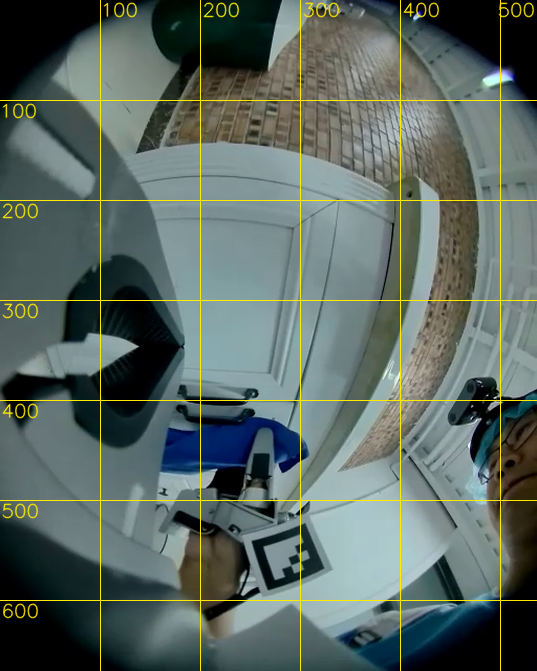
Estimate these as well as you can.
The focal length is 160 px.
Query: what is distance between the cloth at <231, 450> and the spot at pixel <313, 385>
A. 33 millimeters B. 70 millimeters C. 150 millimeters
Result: C
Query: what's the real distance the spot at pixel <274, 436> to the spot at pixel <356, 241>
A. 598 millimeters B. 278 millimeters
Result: B
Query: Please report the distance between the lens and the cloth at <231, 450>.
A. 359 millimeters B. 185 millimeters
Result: B
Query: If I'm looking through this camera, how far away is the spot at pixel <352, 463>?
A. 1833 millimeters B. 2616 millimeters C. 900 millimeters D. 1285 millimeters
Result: D
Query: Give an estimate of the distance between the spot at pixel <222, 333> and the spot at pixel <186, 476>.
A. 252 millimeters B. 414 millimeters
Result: B
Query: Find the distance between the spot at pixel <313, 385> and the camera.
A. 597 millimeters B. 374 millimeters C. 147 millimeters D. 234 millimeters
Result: D
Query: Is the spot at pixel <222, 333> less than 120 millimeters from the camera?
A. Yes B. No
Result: B
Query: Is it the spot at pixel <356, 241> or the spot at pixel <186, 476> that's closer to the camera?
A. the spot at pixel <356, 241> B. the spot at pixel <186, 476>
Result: A
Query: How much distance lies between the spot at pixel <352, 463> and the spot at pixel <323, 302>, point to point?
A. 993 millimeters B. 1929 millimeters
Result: B
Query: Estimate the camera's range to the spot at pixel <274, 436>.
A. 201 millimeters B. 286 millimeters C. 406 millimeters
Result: A
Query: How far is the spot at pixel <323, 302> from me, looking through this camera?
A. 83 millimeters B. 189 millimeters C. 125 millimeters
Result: B
